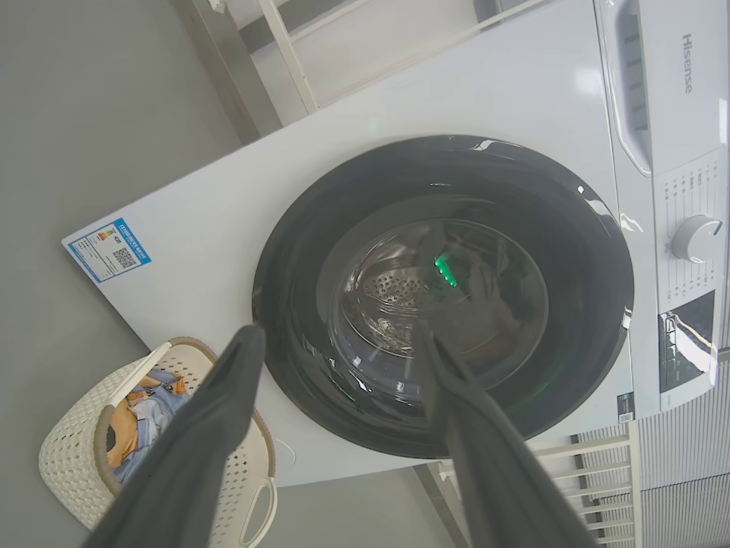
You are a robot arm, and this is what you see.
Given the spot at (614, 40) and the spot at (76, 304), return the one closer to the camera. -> spot at (614, 40)
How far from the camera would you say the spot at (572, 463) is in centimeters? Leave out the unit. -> 162.6
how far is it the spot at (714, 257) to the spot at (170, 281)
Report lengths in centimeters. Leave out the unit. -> 68.8
